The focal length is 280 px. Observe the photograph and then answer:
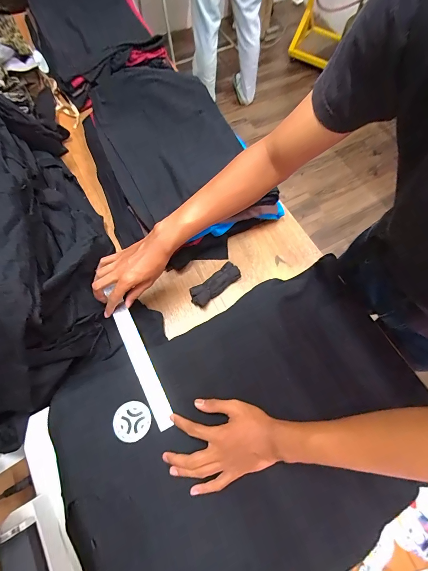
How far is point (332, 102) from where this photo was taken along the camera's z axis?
31.9 cm

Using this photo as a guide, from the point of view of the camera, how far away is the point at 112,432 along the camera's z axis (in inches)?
17.57

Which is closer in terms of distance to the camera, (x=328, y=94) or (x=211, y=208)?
(x=328, y=94)

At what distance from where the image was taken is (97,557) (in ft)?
1.288

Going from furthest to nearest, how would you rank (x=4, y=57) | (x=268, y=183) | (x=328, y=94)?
(x=4, y=57), (x=268, y=183), (x=328, y=94)

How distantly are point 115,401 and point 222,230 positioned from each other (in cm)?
42.6

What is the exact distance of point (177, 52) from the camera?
2234 millimetres

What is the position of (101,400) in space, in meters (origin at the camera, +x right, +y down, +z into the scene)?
(-0.191, 0.194, 0.471)

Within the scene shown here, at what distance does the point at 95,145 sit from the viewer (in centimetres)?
80.1

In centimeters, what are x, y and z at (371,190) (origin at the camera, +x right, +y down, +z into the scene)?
(102.3, -61.4, 180.7)

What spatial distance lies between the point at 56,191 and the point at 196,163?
14.13 inches

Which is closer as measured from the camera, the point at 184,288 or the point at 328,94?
the point at 328,94

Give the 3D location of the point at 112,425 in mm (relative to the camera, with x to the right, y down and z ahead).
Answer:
(-165, 225, 450)

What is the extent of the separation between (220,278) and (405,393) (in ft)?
1.583

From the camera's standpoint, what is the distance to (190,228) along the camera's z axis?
0.481 meters

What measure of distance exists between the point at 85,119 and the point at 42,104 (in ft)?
0.366

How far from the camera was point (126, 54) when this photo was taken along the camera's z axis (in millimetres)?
816

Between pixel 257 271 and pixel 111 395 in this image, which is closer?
pixel 111 395

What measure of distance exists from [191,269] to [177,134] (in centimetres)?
39.6

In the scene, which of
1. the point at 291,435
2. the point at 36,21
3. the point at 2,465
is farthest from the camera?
the point at 36,21

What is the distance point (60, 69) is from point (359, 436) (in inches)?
44.59

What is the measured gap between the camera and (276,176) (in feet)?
1.463

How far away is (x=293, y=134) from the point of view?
40.0 cm
